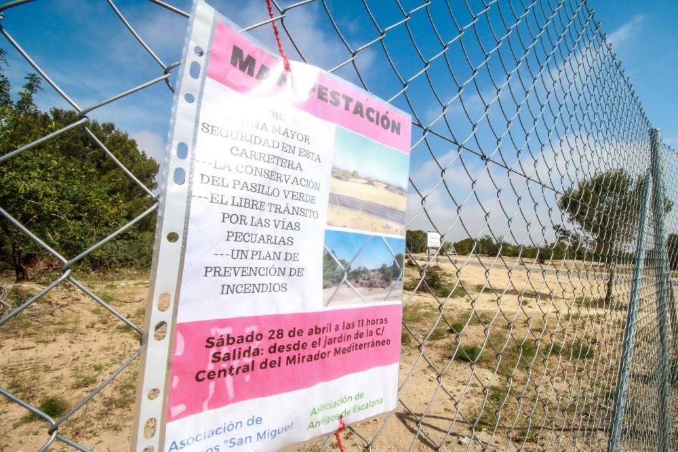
how wide the photograph on poster at 367,185 is?
a) 10.0 in b) 3.1 in c) 5.5 in
b)
Seen from the camera, which is farther off, the pink banner section of poster at 274,354 or the photograph on poster at 367,185?
a) the photograph on poster b) the pink banner section of poster
a)
Work out how long the pink banner section of poster at 274,354 is.
a) 3.5 in b) 7.4 in
b)
